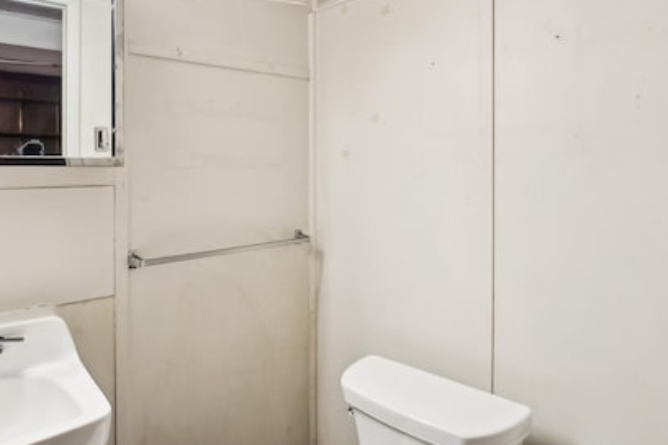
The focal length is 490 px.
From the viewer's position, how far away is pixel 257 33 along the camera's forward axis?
1.73m

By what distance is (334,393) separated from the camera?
1.95 meters

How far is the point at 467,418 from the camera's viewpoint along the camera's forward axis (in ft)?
4.10

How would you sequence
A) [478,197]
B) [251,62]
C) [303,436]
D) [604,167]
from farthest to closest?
1. [303,436]
2. [251,62]
3. [478,197]
4. [604,167]

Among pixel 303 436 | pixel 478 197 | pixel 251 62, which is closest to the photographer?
pixel 478 197

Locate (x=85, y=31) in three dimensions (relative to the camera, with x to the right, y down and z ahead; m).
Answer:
(-0.69, -0.53, 1.28)

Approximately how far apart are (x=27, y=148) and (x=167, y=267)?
1.87 feet

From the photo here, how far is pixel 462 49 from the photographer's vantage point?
144 cm

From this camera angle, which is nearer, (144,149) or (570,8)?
(570,8)

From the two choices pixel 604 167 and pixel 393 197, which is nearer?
pixel 604 167

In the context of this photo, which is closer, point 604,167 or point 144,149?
point 604,167

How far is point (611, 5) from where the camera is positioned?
1164mm

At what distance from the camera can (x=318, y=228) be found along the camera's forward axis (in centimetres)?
195

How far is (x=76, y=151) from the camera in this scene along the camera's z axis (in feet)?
4.20

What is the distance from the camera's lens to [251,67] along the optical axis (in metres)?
1.71

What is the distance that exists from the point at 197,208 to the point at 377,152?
2.12 ft

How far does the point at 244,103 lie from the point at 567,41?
3.33ft

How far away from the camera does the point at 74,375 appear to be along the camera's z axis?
1.23 metres

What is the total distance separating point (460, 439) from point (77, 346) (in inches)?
42.1

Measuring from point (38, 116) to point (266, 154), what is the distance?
779 mm

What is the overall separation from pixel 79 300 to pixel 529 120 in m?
1.36

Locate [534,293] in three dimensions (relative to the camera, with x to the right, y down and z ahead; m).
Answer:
(0.52, 0.18, 1.36)

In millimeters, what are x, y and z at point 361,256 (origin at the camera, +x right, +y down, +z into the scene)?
(91, 116, 1796)
